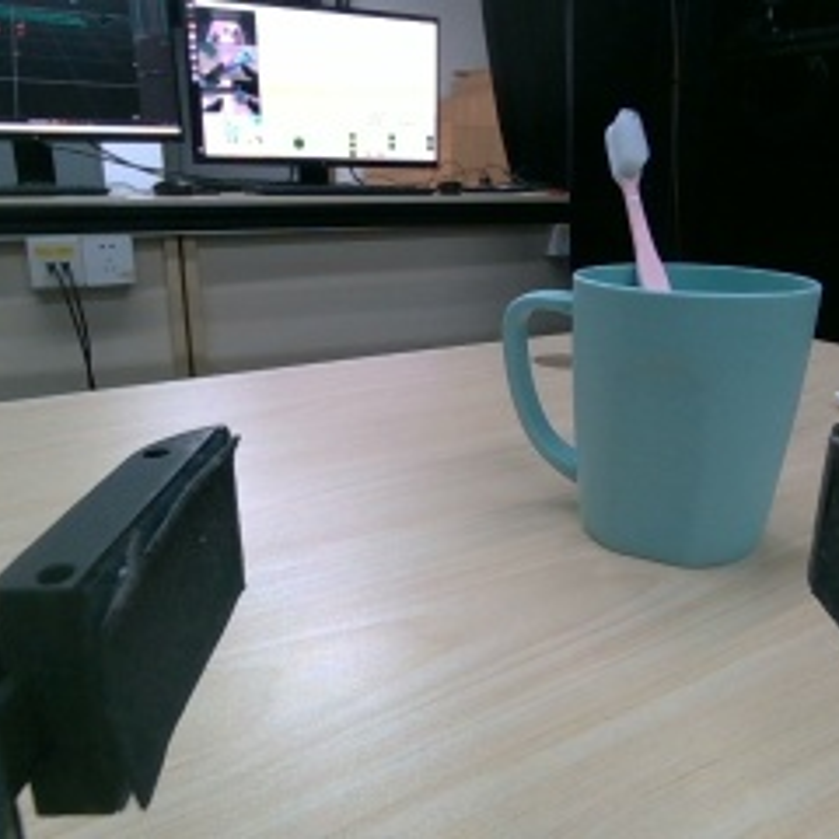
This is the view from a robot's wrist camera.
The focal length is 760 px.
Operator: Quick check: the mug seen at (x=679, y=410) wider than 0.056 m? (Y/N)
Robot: Y
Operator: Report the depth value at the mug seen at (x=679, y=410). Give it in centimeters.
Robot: 25.5 cm
